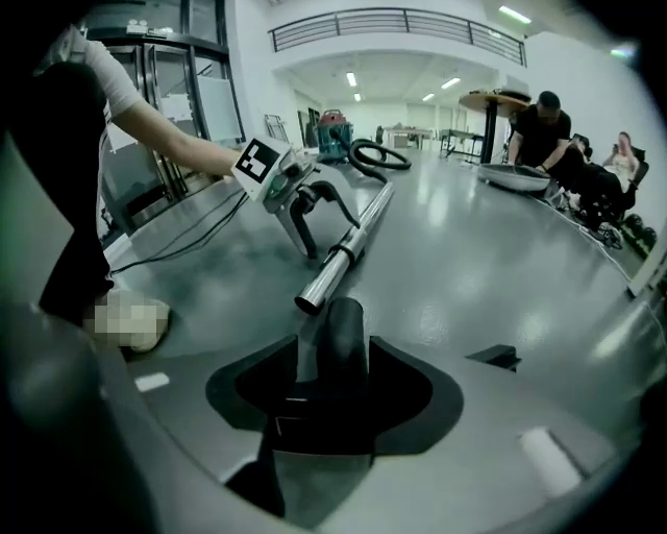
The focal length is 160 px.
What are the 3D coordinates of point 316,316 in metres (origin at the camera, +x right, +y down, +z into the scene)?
(-0.022, 0.069, 0.190)

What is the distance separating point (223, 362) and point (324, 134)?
141.6cm

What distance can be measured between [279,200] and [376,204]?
23.8cm

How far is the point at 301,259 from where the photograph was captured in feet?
0.939

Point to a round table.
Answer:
(494,102)

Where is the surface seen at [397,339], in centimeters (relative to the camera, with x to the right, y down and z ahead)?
(6.9, 8.5, 15.4)

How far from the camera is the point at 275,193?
23.6 centimetres

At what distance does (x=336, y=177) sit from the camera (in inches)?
9.47

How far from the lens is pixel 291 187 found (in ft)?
0.773

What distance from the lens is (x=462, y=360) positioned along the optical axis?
12.1 centimetres

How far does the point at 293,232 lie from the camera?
0.836ft

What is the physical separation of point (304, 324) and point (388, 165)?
944 millimetres

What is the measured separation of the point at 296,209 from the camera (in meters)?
0.254

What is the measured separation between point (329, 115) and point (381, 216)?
116.4cm

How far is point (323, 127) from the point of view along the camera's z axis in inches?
39.62
